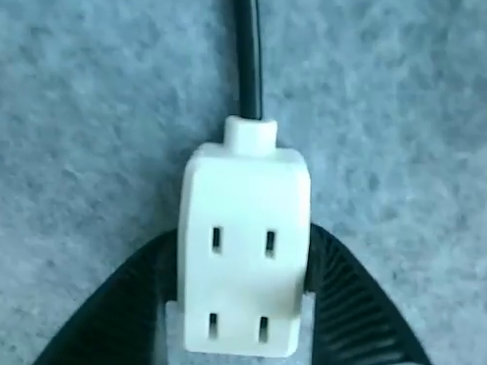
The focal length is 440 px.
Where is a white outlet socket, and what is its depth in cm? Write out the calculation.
Pixel: (244, 251)
Opposite edges: (235, 354), (251, 121)
Apparent span = √((251 − 235)² + (354 − 121)²) = 234 px
True span ≈ 5.8 cm
Depth = focal length × true span / apparent span = 440 × 5.8 / 234 = 10.9 cm
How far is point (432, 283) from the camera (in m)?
0.12
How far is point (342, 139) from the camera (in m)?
0.11
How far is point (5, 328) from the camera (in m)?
0.13
